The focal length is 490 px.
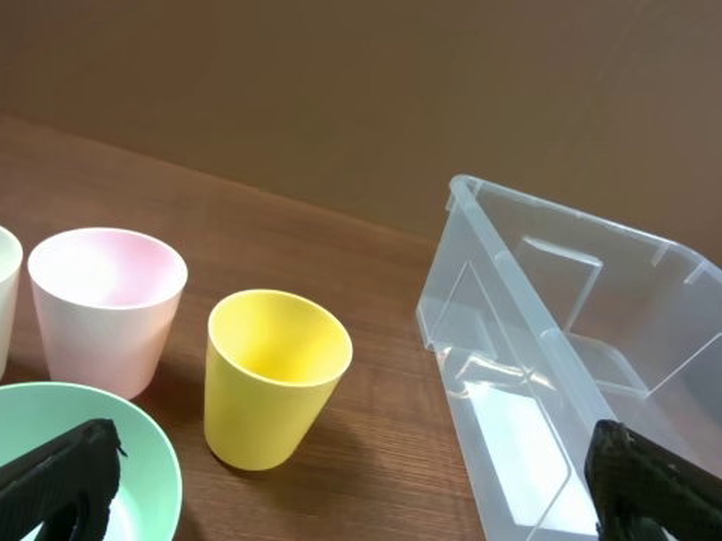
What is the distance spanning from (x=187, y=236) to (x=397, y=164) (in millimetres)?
267

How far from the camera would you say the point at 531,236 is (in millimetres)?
471

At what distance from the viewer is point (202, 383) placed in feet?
1.047

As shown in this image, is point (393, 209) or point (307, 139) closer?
point (307, 139)

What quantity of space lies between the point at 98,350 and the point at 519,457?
0.283 meters

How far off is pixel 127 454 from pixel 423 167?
0.465 metres

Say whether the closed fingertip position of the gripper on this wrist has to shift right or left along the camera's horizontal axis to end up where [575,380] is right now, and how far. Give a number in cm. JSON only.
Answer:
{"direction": "right", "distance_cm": 9.8}

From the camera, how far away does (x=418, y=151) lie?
58.7 centimetres

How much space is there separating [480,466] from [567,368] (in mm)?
126

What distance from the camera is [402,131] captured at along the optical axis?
1.884ft

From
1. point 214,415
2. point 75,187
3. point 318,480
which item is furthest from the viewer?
point 75,187

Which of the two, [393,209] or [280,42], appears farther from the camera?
[393,209]

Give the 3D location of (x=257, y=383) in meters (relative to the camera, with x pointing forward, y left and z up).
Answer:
(0.226, 0.048, -0.053)

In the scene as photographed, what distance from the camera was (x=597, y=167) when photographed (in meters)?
0.604

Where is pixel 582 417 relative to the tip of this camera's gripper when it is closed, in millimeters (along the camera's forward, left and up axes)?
(111, -96, -28)

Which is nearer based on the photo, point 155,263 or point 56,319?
point 56,319

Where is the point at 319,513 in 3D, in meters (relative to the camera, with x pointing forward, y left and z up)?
(0.270, 0.023, -0.135)

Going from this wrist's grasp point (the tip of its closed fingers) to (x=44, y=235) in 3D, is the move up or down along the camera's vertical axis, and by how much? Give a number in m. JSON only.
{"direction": "up", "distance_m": 0.063}

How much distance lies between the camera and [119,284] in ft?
0.977

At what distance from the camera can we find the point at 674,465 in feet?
0.238

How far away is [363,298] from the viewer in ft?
1.555

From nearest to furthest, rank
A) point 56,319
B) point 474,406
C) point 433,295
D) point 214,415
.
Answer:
point 56,319 < point 214,415 < point 474,406 < point 433,295

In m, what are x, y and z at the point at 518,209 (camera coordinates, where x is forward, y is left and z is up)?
(0.459, -0.147, 0.057)

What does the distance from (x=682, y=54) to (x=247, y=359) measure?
567 millimetres

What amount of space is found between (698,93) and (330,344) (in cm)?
54.8

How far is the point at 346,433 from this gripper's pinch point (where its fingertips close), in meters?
0.241

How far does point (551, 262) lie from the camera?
474 millimetres
